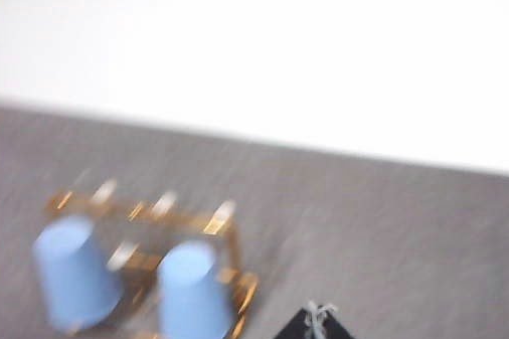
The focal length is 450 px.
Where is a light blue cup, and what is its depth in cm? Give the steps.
Position in the image: (82, 292)
Endpoints: (47, 226), (96, 323)
Apparent span = √((96 − 47)² + (323 − 226)²) = 109 px
Physical span ≈ 12.8 cm
Distance from the camera = focal length × physical span ÷ apparent span = 450 × 12.8 ÷ 109 = 52.8 cm
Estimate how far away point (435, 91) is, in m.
0.811
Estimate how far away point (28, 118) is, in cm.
93.1
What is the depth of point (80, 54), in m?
0.874
